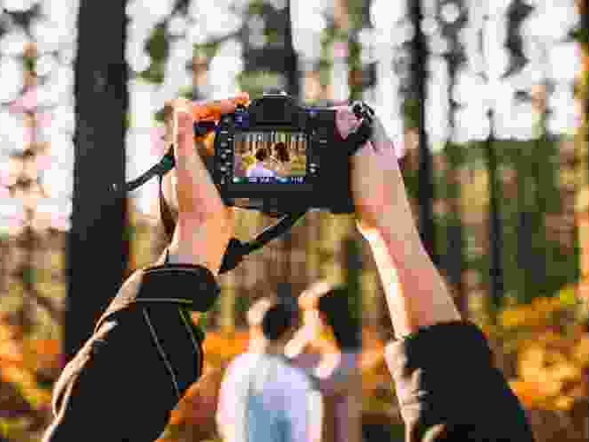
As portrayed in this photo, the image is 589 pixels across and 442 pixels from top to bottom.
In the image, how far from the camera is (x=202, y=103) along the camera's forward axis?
1809mm

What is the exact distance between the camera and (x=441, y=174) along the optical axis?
31.7 metres

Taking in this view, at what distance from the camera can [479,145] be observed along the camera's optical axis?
2910cm

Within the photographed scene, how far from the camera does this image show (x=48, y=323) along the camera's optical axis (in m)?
29.3

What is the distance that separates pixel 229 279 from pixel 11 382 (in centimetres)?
1989

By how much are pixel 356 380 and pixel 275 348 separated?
0.62 meters

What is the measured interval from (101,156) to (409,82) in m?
14.4

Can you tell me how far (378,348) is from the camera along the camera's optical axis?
826 inches

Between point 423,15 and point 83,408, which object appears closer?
point 83,408

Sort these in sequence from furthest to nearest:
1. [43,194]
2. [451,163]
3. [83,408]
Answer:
[451,163]
[43,194]
[83,408]

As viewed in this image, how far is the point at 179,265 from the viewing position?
4.55ft

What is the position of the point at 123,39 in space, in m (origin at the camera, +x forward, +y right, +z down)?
(8.87, -1.79, -1.90)

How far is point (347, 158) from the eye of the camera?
1726 mm

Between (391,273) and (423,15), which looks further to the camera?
(423,15)

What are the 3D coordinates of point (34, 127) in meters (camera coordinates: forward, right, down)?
(17.18, -5.26, -1.89)

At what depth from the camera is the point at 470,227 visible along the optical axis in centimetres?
4155

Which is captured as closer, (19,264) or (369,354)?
(369,354)

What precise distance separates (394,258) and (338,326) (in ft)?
15.0

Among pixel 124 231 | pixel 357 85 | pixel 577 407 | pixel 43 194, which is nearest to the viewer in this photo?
pixel 124 231

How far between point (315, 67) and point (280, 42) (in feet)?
26.5

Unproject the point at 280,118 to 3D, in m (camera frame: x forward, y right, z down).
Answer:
(1.98, -0.03, -0.24)

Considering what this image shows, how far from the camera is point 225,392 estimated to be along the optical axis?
536 cm

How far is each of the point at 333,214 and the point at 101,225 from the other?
696cm
